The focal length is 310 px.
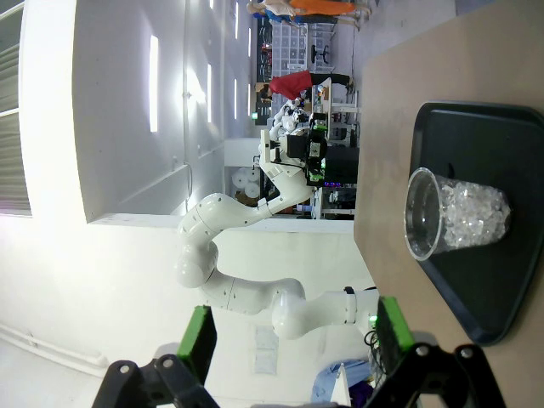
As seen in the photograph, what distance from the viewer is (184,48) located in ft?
12.10

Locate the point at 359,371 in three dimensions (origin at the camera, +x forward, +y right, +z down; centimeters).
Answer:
(214.3, 69.0, 125.8)

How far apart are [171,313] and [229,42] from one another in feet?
19.16

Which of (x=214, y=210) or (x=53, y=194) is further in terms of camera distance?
(x=53, y=194)

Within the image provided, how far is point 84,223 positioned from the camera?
1878 mm

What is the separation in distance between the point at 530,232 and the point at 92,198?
239.5 centimetres

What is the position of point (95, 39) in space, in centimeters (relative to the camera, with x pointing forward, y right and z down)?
(177.0, -136.0, -133.8)

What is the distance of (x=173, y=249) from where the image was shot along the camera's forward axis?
1.91 meters

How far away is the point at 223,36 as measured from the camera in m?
5.33

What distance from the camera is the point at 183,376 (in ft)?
0.29

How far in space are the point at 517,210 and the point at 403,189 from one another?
1.133 ft

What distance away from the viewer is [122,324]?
6.961 ft

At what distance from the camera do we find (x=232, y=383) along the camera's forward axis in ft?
8.00

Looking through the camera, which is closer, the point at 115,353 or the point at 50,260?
the point at 50,260

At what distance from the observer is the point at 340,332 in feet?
7.30

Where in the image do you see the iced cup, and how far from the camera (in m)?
(450, 212), 0.242 m

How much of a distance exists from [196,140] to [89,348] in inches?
134.47
